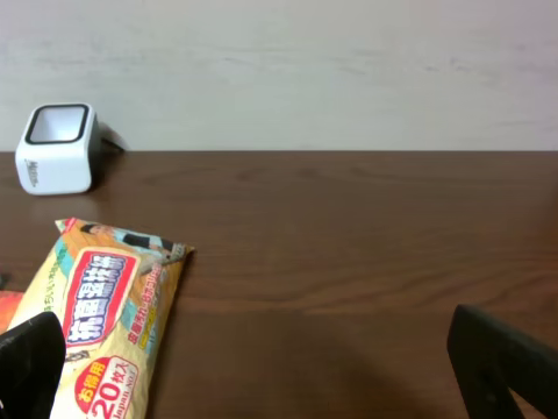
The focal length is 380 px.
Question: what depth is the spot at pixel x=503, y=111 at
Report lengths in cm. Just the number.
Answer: 61.0

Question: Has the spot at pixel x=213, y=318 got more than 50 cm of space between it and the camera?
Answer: no

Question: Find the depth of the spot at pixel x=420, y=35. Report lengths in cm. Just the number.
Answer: 54.3

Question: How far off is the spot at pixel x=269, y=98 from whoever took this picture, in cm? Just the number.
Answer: 56.8

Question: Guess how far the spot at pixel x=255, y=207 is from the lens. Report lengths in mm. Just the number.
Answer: 455

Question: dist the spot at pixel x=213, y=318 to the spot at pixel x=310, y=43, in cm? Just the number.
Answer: 40.7

